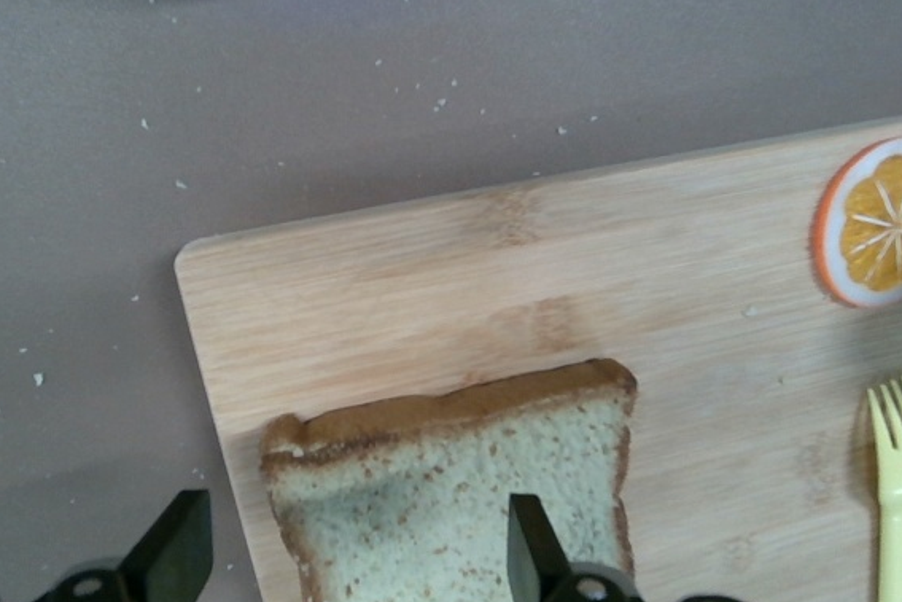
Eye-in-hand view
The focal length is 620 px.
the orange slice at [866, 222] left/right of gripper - Right
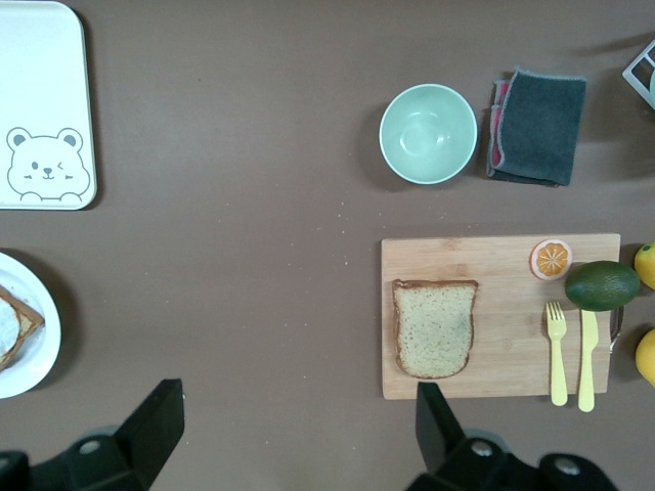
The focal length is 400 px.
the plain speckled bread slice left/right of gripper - Right
